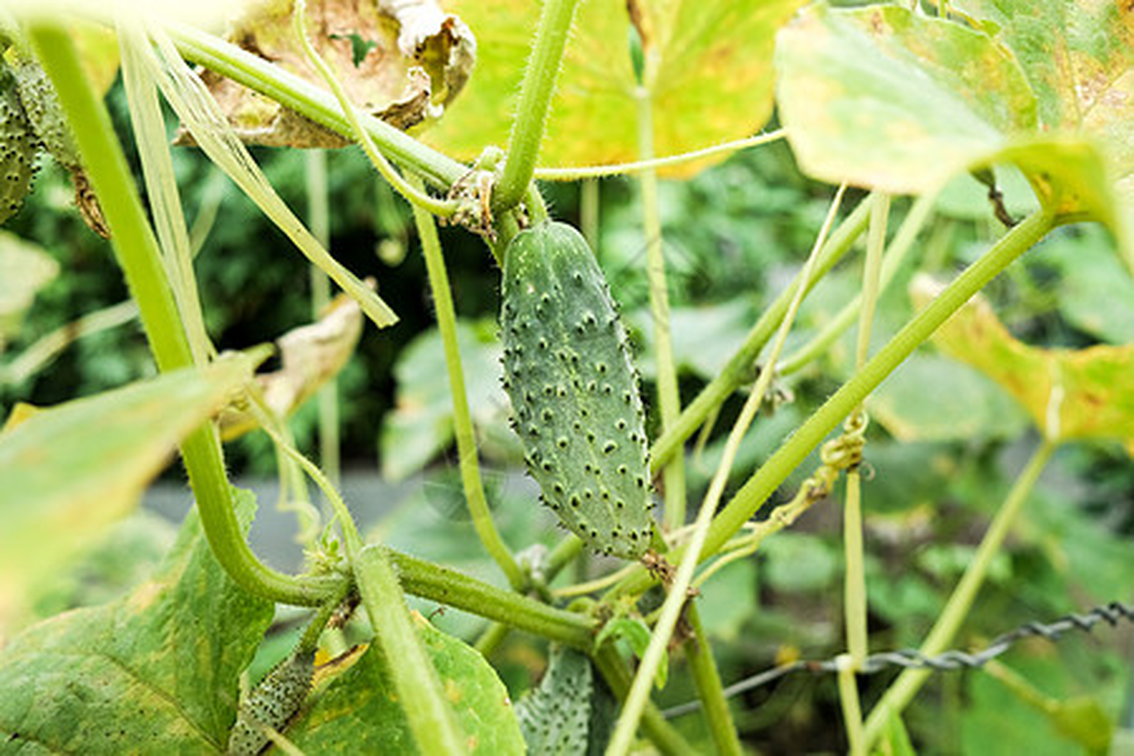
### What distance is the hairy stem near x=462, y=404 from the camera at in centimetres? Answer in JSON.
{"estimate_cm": 51.3}

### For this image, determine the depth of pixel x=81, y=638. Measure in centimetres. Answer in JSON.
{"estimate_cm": 47.4}

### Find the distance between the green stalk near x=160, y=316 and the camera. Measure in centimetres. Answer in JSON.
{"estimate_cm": 37.0}

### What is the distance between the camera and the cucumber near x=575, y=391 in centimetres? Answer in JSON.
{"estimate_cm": 43.8}

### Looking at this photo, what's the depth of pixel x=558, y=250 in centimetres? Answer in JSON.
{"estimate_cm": 43.2}

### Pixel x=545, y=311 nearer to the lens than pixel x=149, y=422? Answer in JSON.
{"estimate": false}

